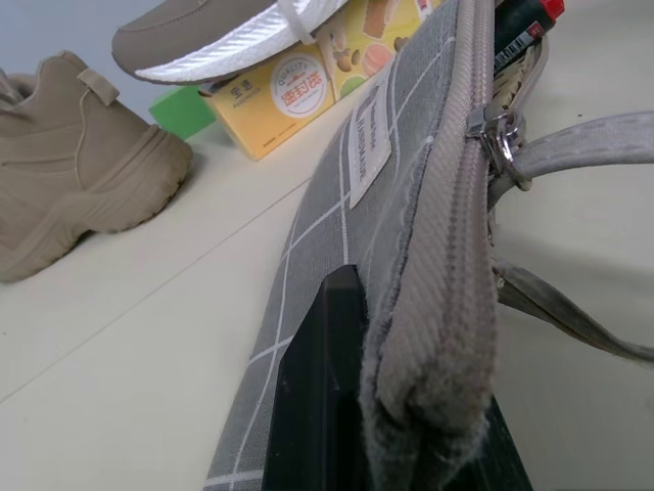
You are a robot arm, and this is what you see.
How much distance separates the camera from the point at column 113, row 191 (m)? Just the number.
0.318

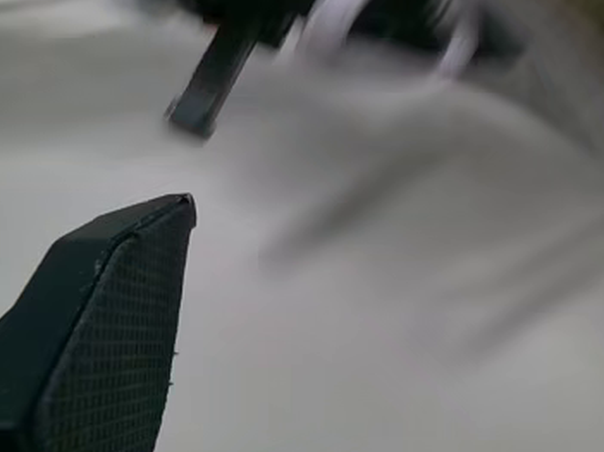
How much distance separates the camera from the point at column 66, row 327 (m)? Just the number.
0.066

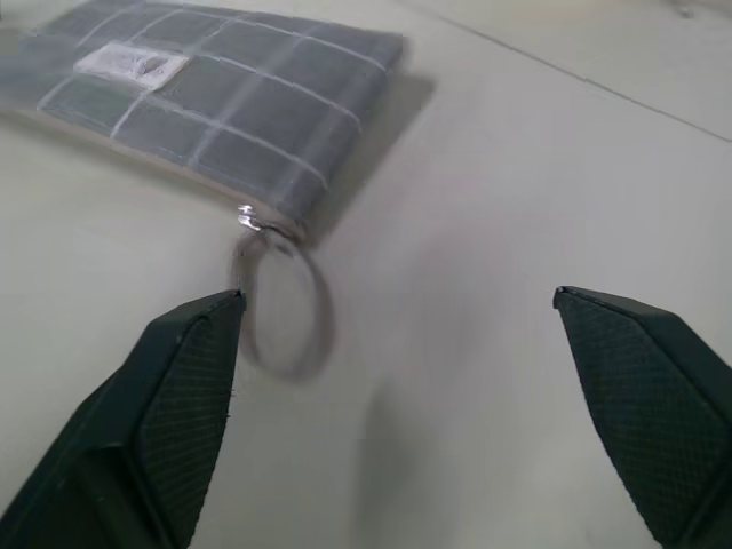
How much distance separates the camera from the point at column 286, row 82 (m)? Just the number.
0.199

